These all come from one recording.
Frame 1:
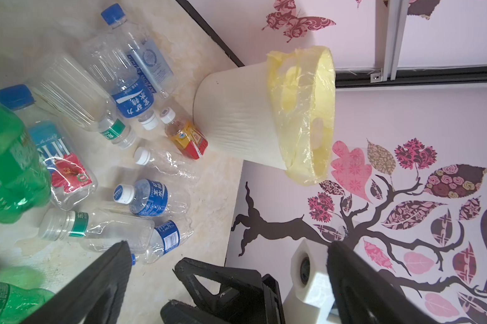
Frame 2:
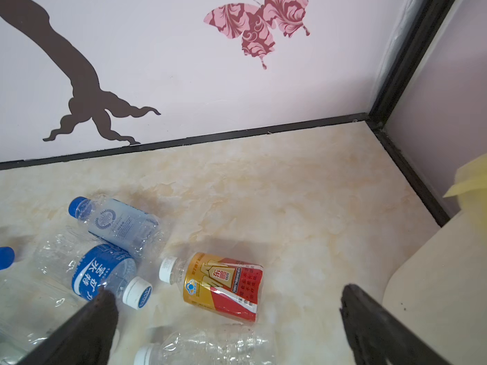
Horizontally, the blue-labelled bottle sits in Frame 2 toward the left.
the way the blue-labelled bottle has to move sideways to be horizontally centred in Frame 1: right.
